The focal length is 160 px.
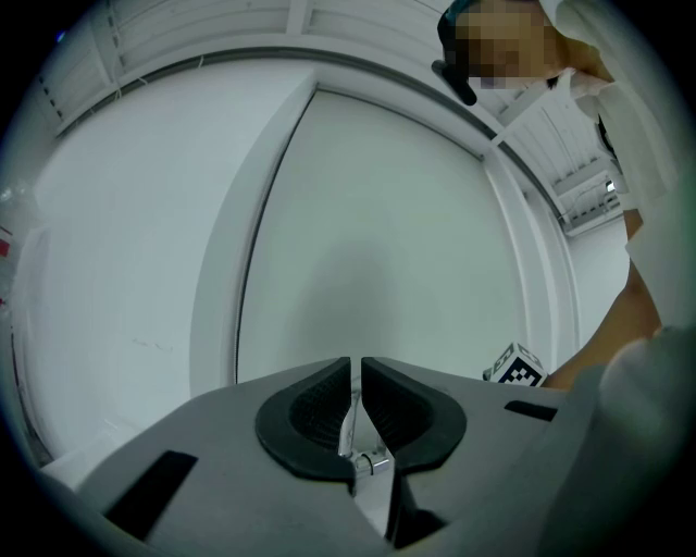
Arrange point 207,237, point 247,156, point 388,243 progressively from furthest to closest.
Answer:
point 388,243
point 247,156
point 207,237

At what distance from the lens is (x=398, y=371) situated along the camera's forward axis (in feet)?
0.273

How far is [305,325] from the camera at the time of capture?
40.4 centimetres

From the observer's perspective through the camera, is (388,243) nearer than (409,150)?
Yes

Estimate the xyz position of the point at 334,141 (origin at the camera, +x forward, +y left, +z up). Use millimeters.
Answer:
(599, 73, 599)

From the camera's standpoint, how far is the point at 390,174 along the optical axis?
64.0 cm

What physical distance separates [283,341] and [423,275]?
49.1 cm

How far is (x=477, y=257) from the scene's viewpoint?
0.694 m

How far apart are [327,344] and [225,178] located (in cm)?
46.5

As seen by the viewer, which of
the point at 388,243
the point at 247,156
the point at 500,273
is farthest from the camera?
the point at 500,273

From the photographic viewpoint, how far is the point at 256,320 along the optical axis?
36.8cm

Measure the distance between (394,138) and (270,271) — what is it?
95.4 centimetres

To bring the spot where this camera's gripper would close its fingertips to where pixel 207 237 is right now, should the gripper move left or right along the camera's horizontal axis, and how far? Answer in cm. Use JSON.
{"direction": "left", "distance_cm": 27.2}

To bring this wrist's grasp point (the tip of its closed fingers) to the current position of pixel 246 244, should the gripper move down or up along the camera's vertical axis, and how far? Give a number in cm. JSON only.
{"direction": "up", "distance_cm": 14.5}

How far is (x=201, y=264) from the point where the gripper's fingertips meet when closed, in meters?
0.306

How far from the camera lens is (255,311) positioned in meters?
0.372

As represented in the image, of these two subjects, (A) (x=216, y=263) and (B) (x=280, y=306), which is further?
(B) (x=280, y=306)

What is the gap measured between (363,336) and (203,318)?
0.381 m

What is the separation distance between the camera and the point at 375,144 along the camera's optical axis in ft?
2.219

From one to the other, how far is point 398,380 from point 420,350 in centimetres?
49.4

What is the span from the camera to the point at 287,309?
40.0 cm

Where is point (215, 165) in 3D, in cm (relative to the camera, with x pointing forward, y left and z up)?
(27.2, 31.4, 26.1)

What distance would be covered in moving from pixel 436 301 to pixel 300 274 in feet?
1.531

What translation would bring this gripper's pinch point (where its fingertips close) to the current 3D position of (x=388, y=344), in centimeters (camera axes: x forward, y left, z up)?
(35.1, -10.4, -14.4)

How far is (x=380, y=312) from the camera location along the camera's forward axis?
0.474 m

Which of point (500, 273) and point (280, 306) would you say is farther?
point (500, 273)

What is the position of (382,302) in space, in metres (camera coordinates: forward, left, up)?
(0.483, -0.094, -0.075)
